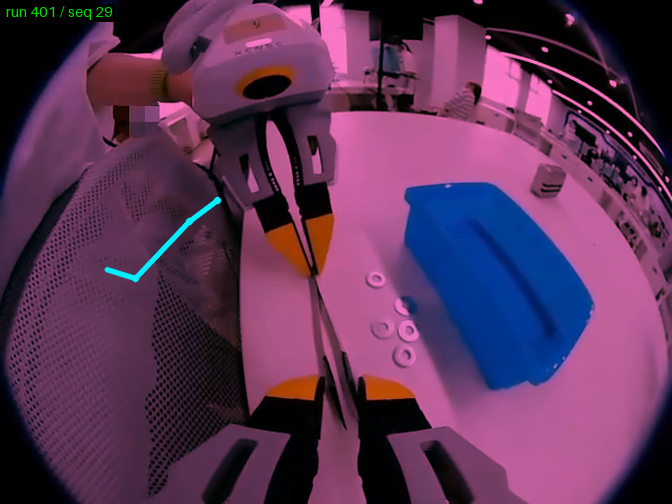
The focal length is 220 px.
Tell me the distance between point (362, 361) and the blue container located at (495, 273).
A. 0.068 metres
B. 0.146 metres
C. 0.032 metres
B
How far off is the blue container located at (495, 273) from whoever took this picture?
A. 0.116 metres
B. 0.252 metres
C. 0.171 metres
C
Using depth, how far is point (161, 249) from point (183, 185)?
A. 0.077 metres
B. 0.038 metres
A
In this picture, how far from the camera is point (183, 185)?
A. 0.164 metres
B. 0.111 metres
A
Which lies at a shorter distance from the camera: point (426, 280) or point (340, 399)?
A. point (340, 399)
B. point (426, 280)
A
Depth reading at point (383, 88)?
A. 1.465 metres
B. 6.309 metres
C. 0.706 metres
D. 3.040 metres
A
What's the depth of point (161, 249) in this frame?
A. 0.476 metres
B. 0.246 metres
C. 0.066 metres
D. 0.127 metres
D
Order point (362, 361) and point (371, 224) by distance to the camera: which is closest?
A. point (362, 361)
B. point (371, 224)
A
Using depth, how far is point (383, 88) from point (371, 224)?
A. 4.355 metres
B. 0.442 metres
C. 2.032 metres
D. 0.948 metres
C
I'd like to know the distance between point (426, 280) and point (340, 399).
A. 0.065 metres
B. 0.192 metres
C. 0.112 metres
C
